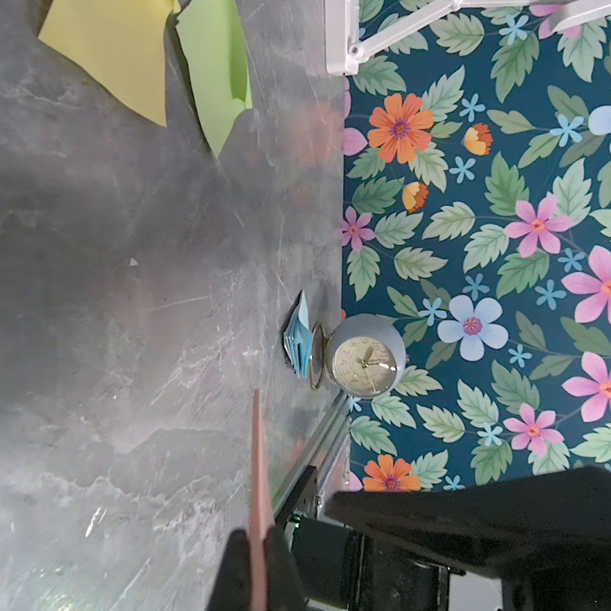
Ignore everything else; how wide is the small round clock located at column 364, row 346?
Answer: The width of the small round clock located at column 364, row 346 is 85 millimetres.
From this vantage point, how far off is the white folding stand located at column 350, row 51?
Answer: The white folding stand located at column 350, row 51 is at a depth of 511 millimetres.
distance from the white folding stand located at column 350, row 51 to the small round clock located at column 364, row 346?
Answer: The estimated distance from the small round clock located at column 364, row 346 to the white folding stand located at column 350, row 51 is 304 millimetres.
